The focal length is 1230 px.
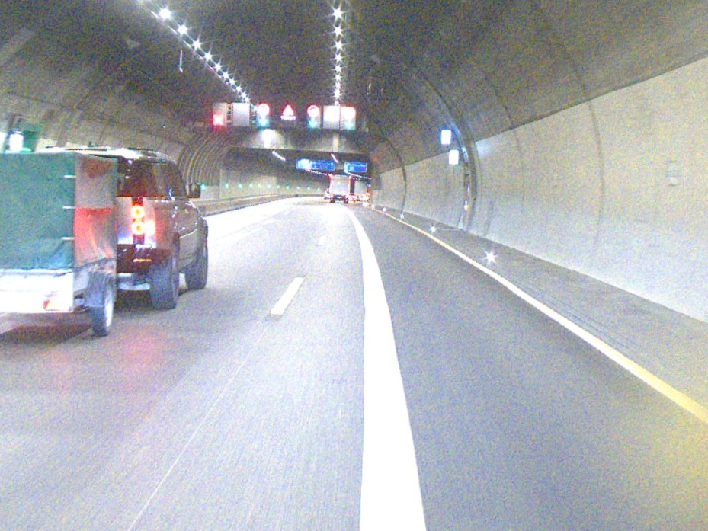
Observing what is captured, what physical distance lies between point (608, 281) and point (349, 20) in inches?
940

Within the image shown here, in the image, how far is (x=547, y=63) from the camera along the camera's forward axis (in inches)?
931

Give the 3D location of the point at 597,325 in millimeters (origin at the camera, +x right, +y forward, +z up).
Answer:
(2758, 13910, -647)

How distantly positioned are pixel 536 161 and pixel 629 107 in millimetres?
10619

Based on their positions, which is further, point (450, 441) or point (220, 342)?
point (220, 342)

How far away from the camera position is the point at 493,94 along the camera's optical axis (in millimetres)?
32306

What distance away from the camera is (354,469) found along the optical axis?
6.88 m

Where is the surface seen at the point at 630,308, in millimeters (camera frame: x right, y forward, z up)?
(3639, 16113, -544)

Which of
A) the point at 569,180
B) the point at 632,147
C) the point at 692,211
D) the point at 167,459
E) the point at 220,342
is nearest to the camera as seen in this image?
the point at 167,459

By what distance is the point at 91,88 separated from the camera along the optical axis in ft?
169

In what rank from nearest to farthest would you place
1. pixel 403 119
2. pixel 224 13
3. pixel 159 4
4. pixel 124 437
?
pixel 124 437 < pixel 159 4 < pixel 224 13 < pixel 403 119

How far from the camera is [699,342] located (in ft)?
40.8

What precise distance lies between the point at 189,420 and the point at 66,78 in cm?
4028

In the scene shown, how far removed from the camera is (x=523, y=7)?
22.4 metres

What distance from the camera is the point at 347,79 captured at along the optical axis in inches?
2572

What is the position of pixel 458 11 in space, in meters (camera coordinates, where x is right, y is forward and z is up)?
(2.42, 28.32, 5.63)

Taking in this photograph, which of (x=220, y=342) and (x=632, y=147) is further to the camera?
(x=632, y=147)

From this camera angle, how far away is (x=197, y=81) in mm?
68507

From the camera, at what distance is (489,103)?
34.2 m

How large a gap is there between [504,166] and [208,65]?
30532mm

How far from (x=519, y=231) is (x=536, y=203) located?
7.20ft

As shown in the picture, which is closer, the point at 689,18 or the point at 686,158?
the point at 689,18

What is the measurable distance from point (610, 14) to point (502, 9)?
271 inches
